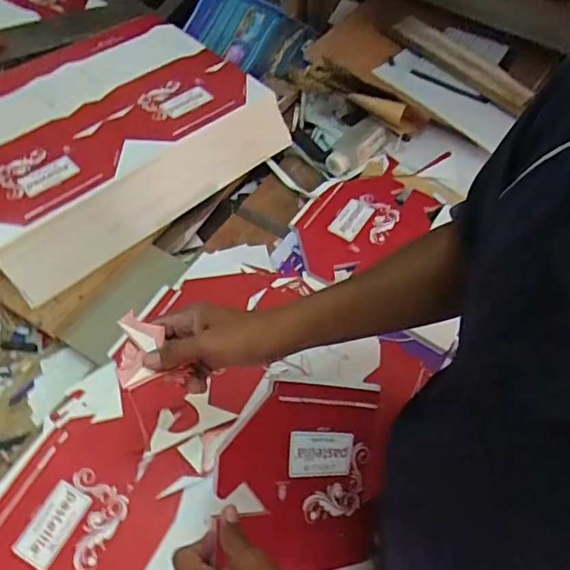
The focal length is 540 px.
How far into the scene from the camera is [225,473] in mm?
526

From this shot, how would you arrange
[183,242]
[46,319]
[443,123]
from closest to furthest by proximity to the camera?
[46,319], [183,242], [443,123]

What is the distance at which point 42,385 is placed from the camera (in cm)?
80.2

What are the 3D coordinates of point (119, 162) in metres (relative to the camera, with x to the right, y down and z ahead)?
(-0.266, -0.197, 0.872)

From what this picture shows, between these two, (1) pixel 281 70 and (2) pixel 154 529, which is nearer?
(2) pixel 154 529

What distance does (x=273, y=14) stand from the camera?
120.6cm

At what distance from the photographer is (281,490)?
1.845 feet

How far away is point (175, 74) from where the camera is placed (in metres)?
1.013

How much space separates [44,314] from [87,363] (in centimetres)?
9.7

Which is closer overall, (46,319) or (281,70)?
(46,319)

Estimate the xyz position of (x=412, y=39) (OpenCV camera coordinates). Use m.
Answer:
(0.261, -0.502, 1.114)

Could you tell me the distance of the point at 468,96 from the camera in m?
1.040

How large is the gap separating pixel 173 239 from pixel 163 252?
2.8cm

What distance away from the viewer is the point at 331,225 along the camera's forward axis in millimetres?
931

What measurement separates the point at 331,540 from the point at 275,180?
627 mm

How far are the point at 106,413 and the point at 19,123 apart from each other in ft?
1.992

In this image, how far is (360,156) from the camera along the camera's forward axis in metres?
1.011

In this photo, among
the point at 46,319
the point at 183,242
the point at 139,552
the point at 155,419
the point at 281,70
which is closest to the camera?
the point at 139,552

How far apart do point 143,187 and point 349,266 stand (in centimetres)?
36.2

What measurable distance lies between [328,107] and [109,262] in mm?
539

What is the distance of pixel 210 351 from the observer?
0.501 meters

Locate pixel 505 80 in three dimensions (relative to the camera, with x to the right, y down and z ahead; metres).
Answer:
(0.423, -0.393, 1.043)

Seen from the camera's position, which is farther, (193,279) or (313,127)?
(313,127)
